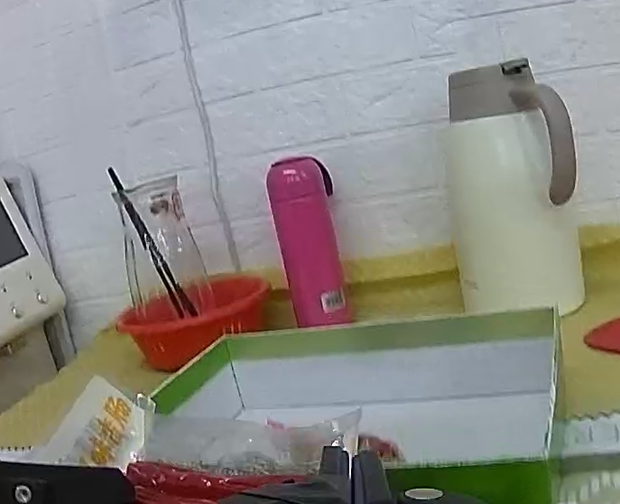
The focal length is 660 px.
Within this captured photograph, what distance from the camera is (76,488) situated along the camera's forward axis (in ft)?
0.46

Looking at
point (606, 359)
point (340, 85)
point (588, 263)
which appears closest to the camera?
point (606, 359)

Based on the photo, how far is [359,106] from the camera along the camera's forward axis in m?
0.76

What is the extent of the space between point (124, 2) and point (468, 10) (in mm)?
435

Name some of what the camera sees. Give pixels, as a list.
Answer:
- clear bag (320, 432)

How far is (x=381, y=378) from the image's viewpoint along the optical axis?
1.695 ft

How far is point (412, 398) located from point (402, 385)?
0.01m

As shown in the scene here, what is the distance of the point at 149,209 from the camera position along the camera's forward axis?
2.400 ft

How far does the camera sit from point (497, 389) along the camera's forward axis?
48.3 cm

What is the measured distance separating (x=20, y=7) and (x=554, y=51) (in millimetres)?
718

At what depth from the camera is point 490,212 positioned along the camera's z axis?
24.95 inches

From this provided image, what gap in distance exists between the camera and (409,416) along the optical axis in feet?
1.61

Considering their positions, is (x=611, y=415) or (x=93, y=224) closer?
(x=611, y=415)

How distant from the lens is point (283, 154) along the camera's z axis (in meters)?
0.80

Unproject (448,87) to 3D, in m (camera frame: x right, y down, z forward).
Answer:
(0.138, -0.168, 0.661)

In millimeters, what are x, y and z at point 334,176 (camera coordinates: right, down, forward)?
(28, -89, 791)

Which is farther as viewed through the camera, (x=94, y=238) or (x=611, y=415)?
(x=94, y=238)

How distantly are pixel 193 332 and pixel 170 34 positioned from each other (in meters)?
0.38
